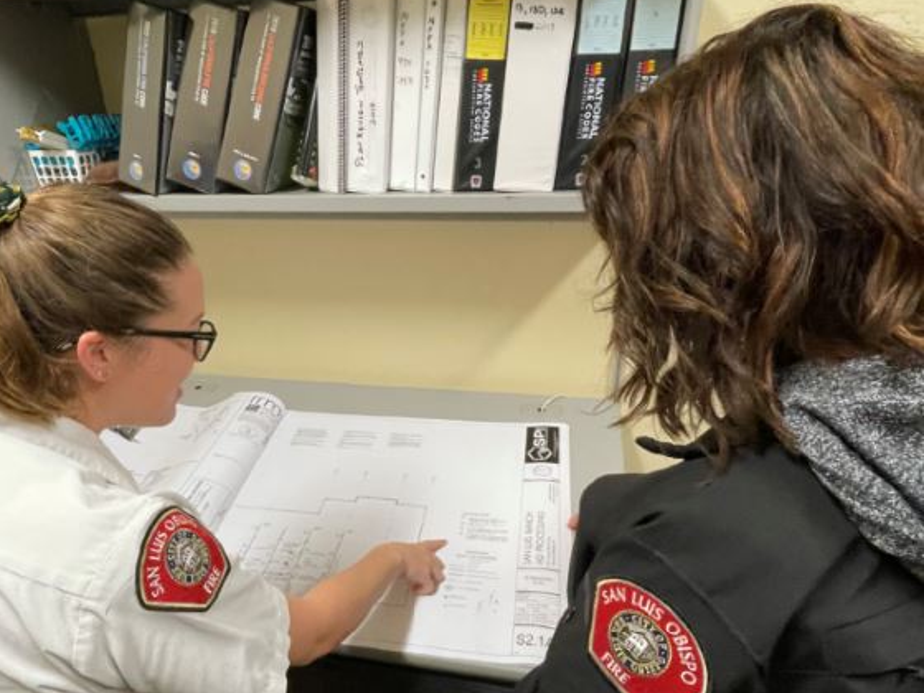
depth of the shirt collar at (65, 444)
Use centimetres. Answer in JSON.
=> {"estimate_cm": 74.0}
closest to cam between the black eyeglasses at (142, 332) and the binder at (537, 78)? Answer in JSON.
=> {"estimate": "black eyeglasses"}
Please tell me how long the black eyeglasses at (142, 332) is. Use centimetres. Answer in JSON.
=> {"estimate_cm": 16.0}
